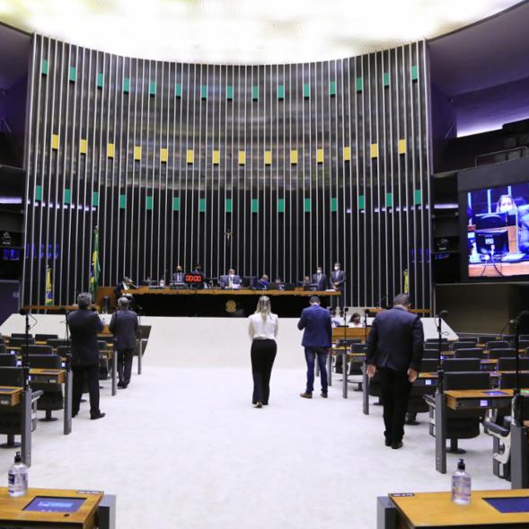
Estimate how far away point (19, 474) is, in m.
1.87
